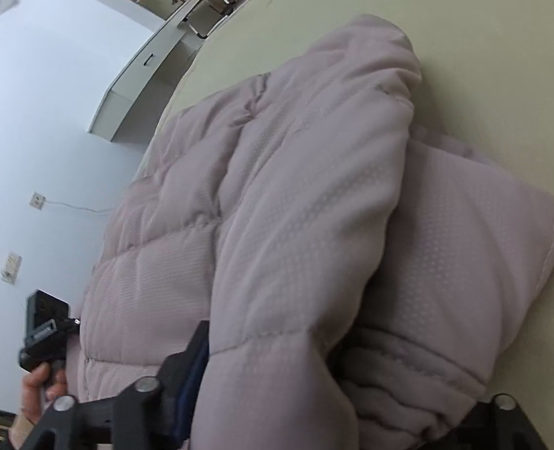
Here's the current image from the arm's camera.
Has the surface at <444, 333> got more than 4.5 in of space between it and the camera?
No.
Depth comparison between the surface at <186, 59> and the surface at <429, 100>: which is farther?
The surface at <186, 59>, it's more distant.
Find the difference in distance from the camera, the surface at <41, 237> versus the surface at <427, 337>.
The gap is 53.6 in.
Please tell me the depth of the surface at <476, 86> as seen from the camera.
I'd say 5.8 in.
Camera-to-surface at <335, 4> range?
I'd say 14.9 in.
